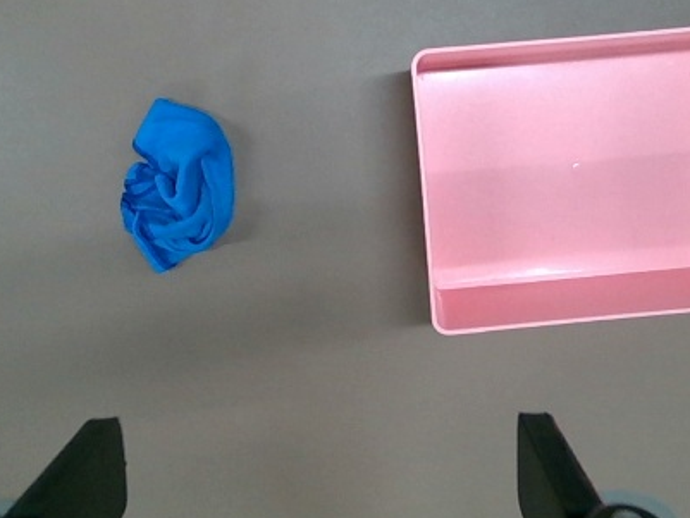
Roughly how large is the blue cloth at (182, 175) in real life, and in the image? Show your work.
Physical size ≈ 15.4 cm
Opposite edges: (163, 271), (196, 111)
Size in pixels = √((196 - 163)² + (271 - 111)²) = 163 px
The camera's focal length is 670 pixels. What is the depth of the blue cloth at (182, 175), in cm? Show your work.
Distance = focal length · physical size / size in pixels = 670 · 15.4 / 163 = 63.3 cm
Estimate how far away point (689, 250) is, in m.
0.65
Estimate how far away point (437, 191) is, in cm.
64.6
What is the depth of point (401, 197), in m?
0.65
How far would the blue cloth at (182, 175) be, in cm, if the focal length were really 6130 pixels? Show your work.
Distance = focal length · physical size / size in pixels = 6130 · 15.4 / 163 = 579.2 cm
